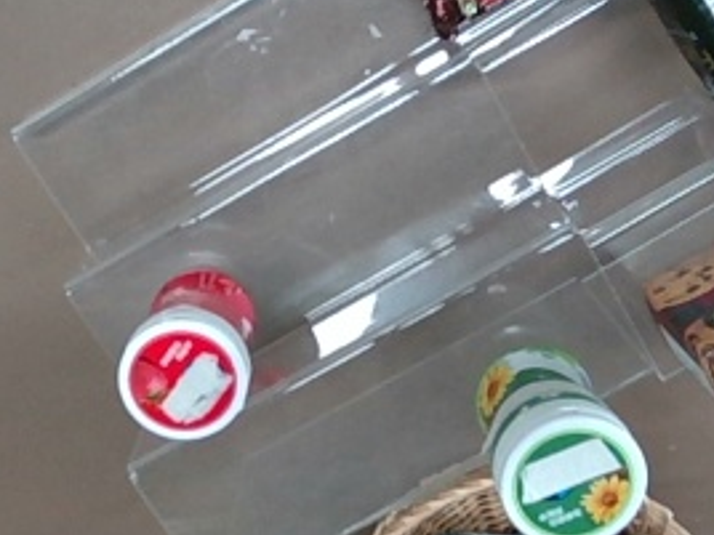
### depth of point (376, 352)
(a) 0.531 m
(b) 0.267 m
a

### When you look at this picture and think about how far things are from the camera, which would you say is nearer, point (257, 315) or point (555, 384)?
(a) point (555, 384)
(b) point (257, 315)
a

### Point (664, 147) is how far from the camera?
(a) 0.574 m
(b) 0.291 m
a

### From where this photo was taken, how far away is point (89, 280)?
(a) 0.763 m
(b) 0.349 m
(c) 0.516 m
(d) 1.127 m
c

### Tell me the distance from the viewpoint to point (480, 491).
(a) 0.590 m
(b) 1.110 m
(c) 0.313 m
a

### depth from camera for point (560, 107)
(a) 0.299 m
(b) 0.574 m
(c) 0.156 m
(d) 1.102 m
b

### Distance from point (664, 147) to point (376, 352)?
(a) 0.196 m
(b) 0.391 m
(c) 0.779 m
a

